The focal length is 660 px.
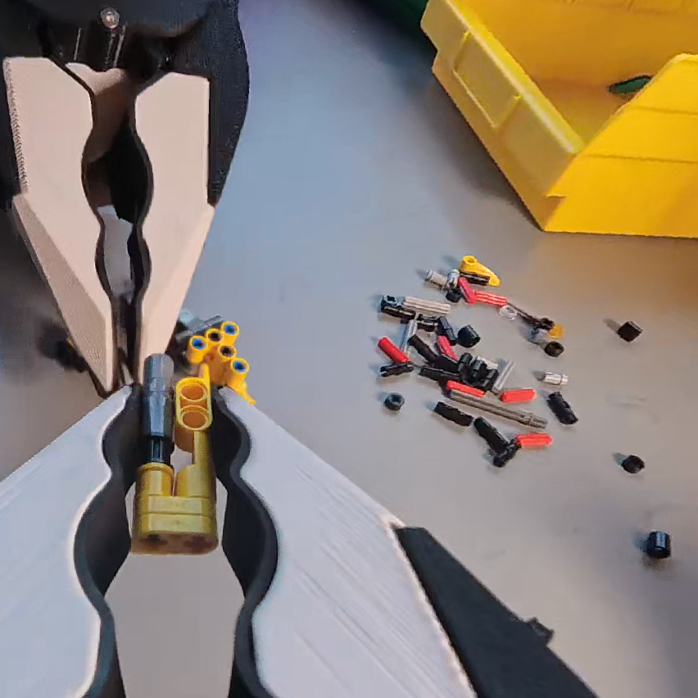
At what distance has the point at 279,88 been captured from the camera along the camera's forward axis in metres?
0.472

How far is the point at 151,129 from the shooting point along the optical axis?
0.691 ft

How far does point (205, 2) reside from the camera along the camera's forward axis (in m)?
0.224

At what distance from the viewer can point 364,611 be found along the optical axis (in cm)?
8.0

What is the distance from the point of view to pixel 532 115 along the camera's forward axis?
425mm

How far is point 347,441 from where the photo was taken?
274mm
